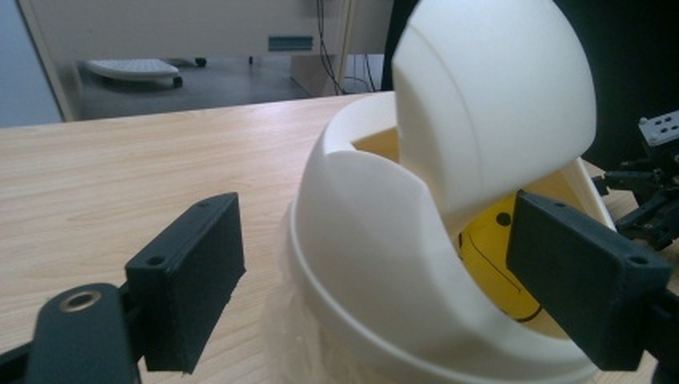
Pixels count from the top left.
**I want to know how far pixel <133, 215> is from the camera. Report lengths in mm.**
303 millimeters from the camera.

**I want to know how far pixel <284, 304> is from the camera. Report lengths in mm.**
262 millimeters from the camera.

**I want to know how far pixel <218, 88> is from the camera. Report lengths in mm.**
1768 millimeters from the camera.

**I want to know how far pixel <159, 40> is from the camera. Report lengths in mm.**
1240 millimeters from the camera.

